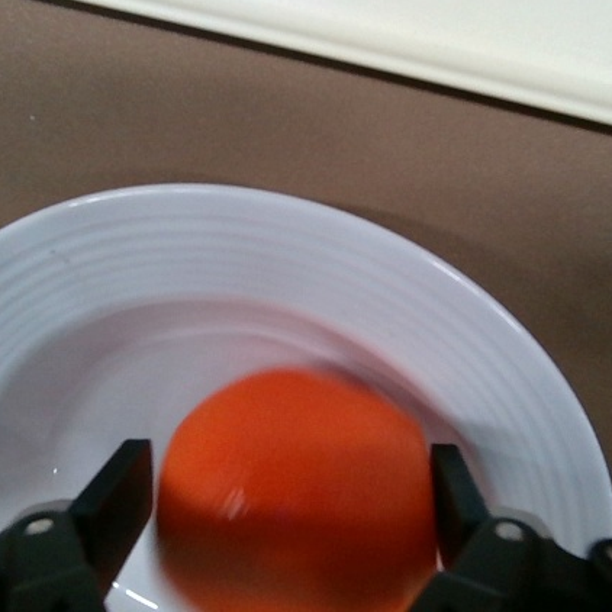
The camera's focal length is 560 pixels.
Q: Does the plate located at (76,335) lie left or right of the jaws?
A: left
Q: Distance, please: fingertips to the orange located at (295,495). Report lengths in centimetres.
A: approximately 4.3 centimetres
